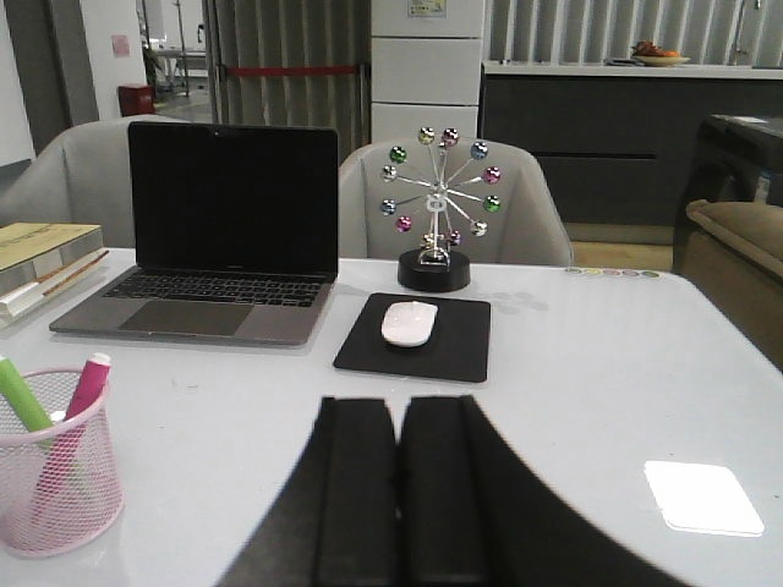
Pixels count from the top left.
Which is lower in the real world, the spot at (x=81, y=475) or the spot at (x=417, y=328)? spot at (x=417, y=328)
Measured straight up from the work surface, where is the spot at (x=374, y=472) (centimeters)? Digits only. 26.9
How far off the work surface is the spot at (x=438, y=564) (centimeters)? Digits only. 26.8
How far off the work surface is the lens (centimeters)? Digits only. 32.9
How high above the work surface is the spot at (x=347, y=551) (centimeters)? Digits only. 27.0
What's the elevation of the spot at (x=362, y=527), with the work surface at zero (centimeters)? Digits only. 27.0
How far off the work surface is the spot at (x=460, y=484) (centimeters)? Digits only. 26.7
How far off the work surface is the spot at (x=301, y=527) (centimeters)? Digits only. 27.1
